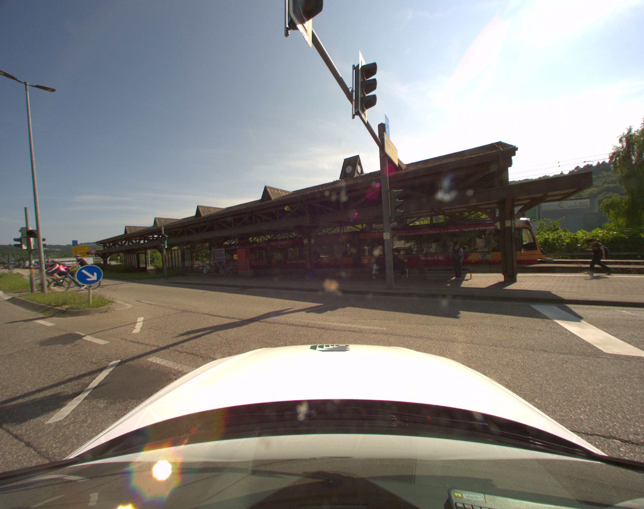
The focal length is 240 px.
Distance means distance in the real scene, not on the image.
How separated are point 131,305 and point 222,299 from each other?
2.85 meters

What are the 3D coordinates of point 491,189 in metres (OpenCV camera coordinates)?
(5.83, -2.23, 8.52)

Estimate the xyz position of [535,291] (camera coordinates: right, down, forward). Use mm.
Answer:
(6623, 1216, 7635)

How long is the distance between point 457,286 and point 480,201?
126 inches

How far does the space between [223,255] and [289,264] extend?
979 cm

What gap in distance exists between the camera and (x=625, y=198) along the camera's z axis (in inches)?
887

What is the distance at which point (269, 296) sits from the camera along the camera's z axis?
9154 millimetres

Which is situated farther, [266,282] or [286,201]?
[286,201]

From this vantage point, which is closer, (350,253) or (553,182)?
(553,182)

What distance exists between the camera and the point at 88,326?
18.8 ft

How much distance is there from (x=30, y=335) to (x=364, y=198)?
12.3 meters

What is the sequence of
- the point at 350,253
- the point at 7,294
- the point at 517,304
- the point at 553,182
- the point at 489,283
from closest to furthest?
1. the point at 517,304
2. the point at 553,182
3. the point at 489,283
4. the point at 7,294
5. the point at 350,253

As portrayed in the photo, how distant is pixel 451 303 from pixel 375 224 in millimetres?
6500

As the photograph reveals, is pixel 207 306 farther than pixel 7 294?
No

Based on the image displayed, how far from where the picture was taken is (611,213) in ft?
77.8

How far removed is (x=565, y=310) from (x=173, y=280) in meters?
20.3

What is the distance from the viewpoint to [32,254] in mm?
12263

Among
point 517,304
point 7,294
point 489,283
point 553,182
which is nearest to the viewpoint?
point 517,304

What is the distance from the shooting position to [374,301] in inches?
294

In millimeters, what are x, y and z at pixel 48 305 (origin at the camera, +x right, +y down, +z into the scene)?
(-9243, 1720, 8018)

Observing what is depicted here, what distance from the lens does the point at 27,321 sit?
21.5ft

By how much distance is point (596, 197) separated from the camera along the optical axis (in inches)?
1761

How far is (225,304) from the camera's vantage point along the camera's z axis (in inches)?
316
